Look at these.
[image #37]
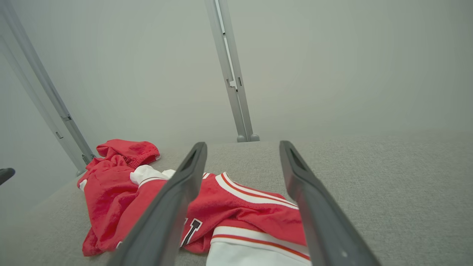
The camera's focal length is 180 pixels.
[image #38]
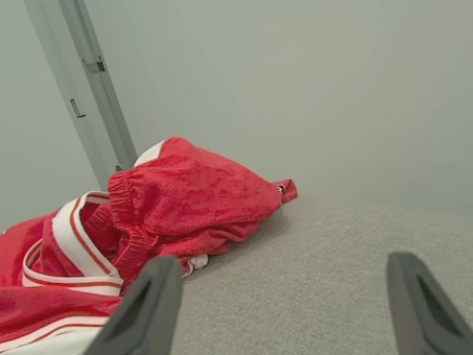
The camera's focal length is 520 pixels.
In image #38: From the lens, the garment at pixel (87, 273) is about 408 millimetres away.
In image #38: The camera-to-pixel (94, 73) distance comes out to 1224 millimetres.
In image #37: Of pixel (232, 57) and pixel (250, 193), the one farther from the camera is pixel (232, 57).
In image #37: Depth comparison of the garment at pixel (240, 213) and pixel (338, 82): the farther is pixel (338, 82).
